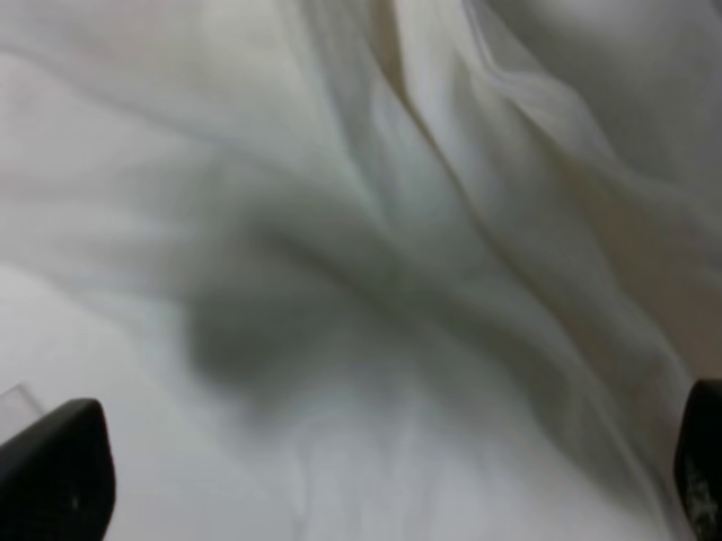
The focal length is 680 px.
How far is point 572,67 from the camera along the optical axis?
0.19 m

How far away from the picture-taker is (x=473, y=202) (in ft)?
0.63

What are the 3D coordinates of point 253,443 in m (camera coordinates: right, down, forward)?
(-0.033, 0.055, 0.212)

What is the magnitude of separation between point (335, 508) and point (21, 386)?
0.332ft

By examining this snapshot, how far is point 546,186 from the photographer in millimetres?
191

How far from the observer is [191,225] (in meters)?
0.20

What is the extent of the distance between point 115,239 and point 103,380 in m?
0.04

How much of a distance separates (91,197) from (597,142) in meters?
0.14

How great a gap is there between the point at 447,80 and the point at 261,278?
0.248 ft

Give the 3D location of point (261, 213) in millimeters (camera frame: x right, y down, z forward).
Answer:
(-28, -15, 195)

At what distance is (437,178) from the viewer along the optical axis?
0.626 feet

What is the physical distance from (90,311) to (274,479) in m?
0.08

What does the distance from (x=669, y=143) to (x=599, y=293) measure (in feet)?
0.15

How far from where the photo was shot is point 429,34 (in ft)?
0.59

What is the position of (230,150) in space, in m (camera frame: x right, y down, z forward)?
(-0.036, -0.032, 0.191)

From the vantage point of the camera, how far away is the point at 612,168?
19.2cm

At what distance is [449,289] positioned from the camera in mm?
203

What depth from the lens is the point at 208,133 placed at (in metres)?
0.19
